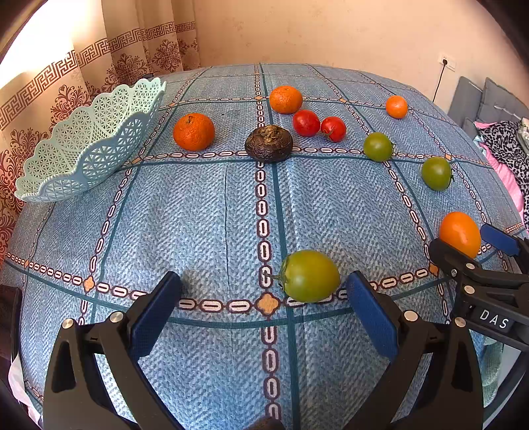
Operator: width of the dark wrinkled fruit at pixel column 268, row 144? Roughly is fine.
Robot: For the dark wrinkled fruit at pixel column 268, row 144, the width is 0.04 meters.
Operator: Compare the depth of the dark wrinkled fruit at pixel column 268, row 144 and the blue patterned cloth; which is closer to the camera?
Robot: Checking the dark wrinkled fruit at pixel column 268, row 144 against the blue patterned cloth, the one with less depth is the blue patterned cloth.
Operator: Let me check the distance from the green tomato at pixel column 309, row 277 to the blue patterned cloth at pixel column 239, row 353. Roughly is fine.
Robot: The actual distance between the green tomato at pixel column 309, row 277 and the blue patterned cloth at pixel column 239, row 353 is close to 0.05 meters.
Operator: How far into the scene is the green tomato at pixel column 309, row 277, counting from the camera? Roughly is fine.
Robot: Relative to the camera, the green tomato at pixel column 309, row 277 sits at a depth of 0.09 meters.
